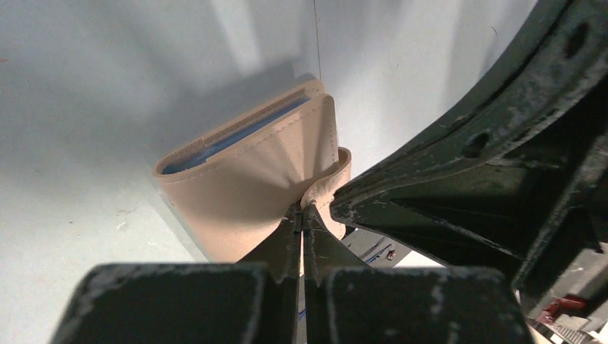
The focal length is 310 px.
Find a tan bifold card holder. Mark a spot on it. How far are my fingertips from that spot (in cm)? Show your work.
Where the fingertips would meet: at (302, 212), depth ≈ 14.9 cm
Tan bifold card holder: at (269, 161), depth ≈ 12.6 cm
Ahead = object depth − fingertip depth = 12.6 − 14.9 = -2.3 cm
Right of the fingertips ≈ -1.3 cm
Down from the fingertips ≈ -2.3 cm
Distance = √(ahead² + right² + down²) = √((-2.3)² + (-1.3)² + (-2.3)²) = 3.5 cm
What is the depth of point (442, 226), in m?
0.128
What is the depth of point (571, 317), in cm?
9.9
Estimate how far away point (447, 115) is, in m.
0.117
